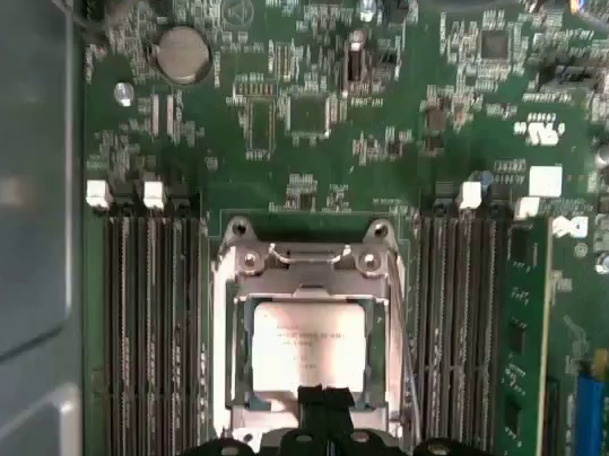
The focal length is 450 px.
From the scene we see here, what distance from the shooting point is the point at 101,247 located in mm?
197

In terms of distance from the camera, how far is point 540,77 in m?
0.20

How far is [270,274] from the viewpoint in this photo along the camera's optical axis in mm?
181

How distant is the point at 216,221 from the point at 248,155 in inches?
1.29

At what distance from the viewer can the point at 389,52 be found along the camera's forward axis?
0.20 meters

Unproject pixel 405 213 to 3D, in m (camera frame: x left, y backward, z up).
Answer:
(-0.045, -0.202, 0.006)

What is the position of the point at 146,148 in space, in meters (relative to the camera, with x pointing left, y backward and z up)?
(0.070, -0.196, 0.035)

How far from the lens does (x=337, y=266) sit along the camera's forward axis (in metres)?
0.18

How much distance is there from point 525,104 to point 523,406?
0.445 ft

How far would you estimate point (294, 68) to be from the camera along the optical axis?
0.651 feet

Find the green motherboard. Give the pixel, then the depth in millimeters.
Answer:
(311, 116), 199 millimeters

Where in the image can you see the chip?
(306, 348)

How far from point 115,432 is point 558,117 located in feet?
0.81

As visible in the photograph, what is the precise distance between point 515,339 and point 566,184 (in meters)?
0.07

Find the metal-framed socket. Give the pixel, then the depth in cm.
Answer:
[226, 331], 18.3 cm

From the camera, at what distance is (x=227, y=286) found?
0.19 meters

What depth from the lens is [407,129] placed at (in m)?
0.20
